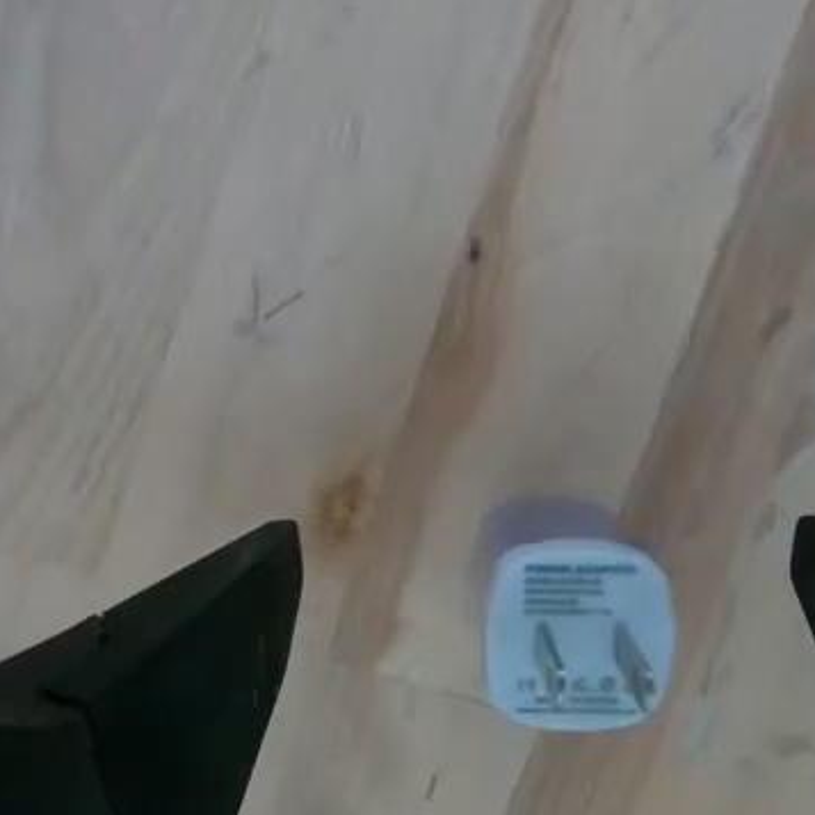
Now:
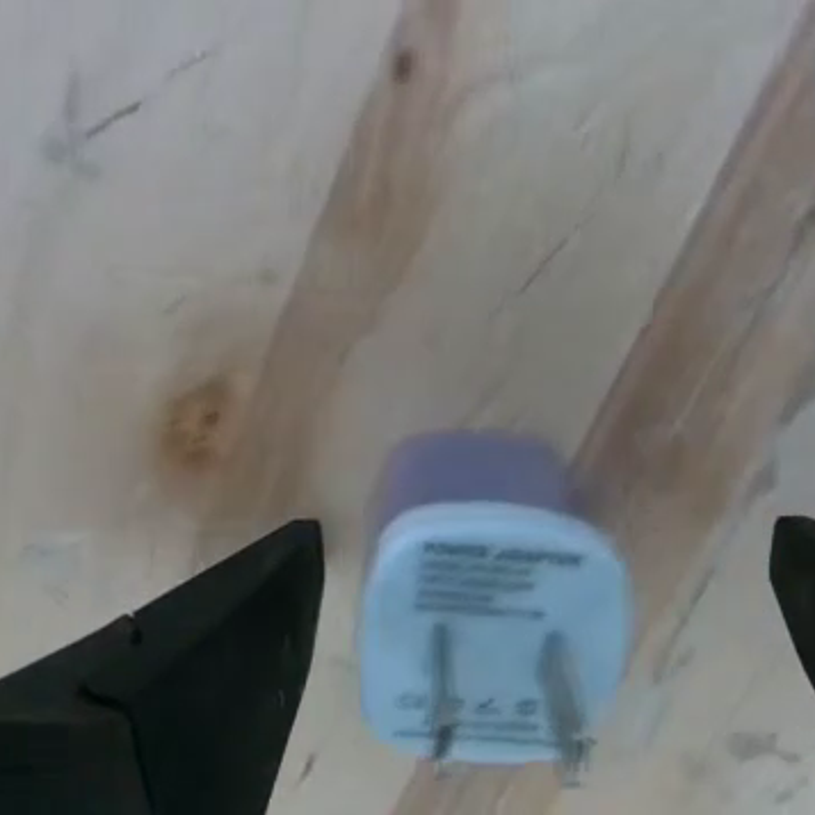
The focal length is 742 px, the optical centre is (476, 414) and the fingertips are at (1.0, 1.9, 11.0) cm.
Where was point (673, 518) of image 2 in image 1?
[700, 555]
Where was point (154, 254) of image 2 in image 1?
[309, 392]
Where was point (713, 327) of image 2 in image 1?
[713, 406]
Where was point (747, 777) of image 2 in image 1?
[791, 771]
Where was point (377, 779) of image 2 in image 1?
[494, 783]
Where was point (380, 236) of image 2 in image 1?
[465, 366]
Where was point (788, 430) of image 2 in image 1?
[780, 477]
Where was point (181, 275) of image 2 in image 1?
[328, 406]
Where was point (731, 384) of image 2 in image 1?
[732, 447]
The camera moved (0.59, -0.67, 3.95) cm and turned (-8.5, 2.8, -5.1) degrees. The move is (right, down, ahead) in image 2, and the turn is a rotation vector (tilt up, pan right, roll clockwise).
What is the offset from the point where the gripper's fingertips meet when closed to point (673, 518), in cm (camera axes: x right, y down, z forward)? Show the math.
In image 1: (700, 555)
Lens distortion: small
With the camera's turn undone = (700, 555) rotated by (8.5, -2.8, 5.1) degrees = (649, 459)
Parallax in y = 459 - 518 = -59 px
Pixels from centre = 459 - 414 = 45 px
Depth = (focal length * move down - pixels from centre * move ahead) / parallax = (742 * (-0.67) - 45 * 3.95) / (-59) = (-497.14 - 177.75) / (-59) = -674.89 / (-59) = 11.4 cm
Right of the camera = (x - centre x) * depth / focal length = (673 - 476) * 11.4 / 742 = 3.0 cm
Down from the camera = (y - centre y) * depth / focal length = (518 - 414) * 11.4 / 742 = 1.6 cm
Offset = (right, down, depth) - fingertips = (3.0, 1.6, 11.4) - (1.0, 1.9, 11.0) = (2.0, -0.3, 0.4) cm
Would the fingertips close on that exact spot? maybe
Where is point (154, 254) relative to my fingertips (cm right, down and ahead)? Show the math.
In image 1: (309, 392)
Lens distortion: small
With the camera's turn undone = (309, 392) rotated by (8.5, -2.8, 5.1) degrees = (275, 263)
Parallax in x = 275 - 154 = 121 px
Pixels from centre = 275 - 476 = -201 px
Depth = (focal length * move right - pixels from centre * move ahead) / parallax = (742 * 0.59 - (-201) * 3.95) / 121 = (437.78 - (-793.95)) / 121 = 1231.73 / 121 = 10.2 cm
Right of the camera = (x - centre x) * depth / focal length = (154 - 476) * 10.2 / 742 = -4.4 cm
Down from the camera = (y - centre y) * depth / focal length = (254 - 414) * 10.2 / 742 = -2.2 cm
Offset = (right, down, depth) - fingertips = (-4.4, -2.2, 10.2) - (1.0, 1.9, 11.0) = (-5.4, -4.1, -0.8) cm
Would the fingertips close on that exact spot? no
